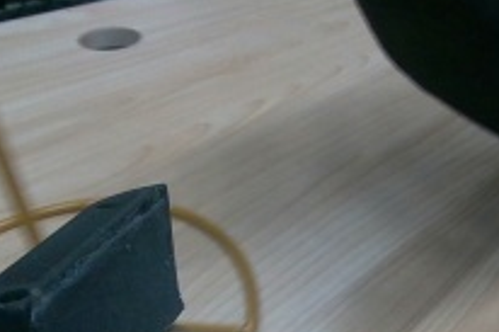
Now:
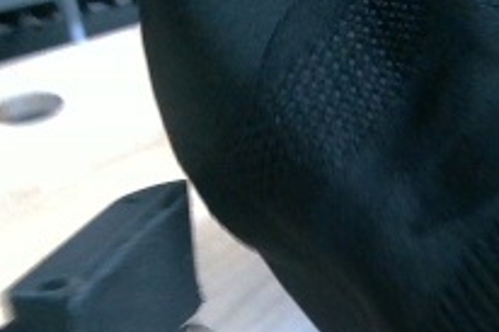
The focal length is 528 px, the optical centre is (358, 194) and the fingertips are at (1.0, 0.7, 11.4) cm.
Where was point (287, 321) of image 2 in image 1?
[352, 199]
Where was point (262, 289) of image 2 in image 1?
[332, 176]
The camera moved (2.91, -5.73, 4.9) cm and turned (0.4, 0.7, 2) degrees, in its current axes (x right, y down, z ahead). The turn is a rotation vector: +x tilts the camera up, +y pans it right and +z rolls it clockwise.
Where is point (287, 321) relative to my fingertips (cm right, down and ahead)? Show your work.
Same point in image 1: (352, 199)
Lens distortion: small
Without the rotation = (352, 199) rotated by (-0.4, -0.7, -2) degrees = (346, 203)
Disparity in y = 203 - 321 = -118 px
Pixels from centre = 203 - 194 = 9 px
Depth = (focal length · move down - pixels from centre · move ahead) / disparity = (528 · (-5.73) - 9 · 4.9) / (-118) = (-3025.44 - 44.1) / (-118) = -3069.54 / (-118) = 26.0 cm
Right of the camera = (x - centre x) · depth / focal length = (287 - 358) · 26.0 / 528 = -3.5 cm
Down from the camera = (y - centre y) · depth / focal length = (321 - 194) · 26.0 / 528 = 6.3 cm
Offset = (right, down, depth) - fingertips = (-3.5, 6.3, 26.0) - (1.0, 0.7, 11.4) = (-4.5, 5.6, 14.6) cm
If I closed now, would that point be between the fingertips? no
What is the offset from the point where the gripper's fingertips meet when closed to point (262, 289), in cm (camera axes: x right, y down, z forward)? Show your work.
Same point in image 1: (332, 176)
Lens distortion: small
Without the rotation = (332, 176) rotated by (-0.4, -0.7, -2) degrees = (325, 181)
Disparity in y = 181 - 289 = -108 px
Pixels from centre = 181 - 194 = -13 px
Depth = (focal length · move down - pixels from centre · move ahead) / disparity = (528 · (-5.73) - (-13) · 4.9) / (-108) = (-3025.44 - (-63.7)) / (-108) = -2961.74 / (-108) = 27.4 cm
Right of the camera = (x - centre x) · depth / focal length = (262 - 358) · 27.4 / 528 = -5.0 cm
Down from the camera = (y - centre y) · depth / focal length = (289 - 194) · 27.4 / 528 = 4.9 cm
Offset = (right, down, depth) - fingertips = (-5.0, 4.9, 27.4) - (1.0, 0.7, 11.4) = (-6.0, 4.2, 16.0) cm
If I closed now, would that point be between the fingertips? no
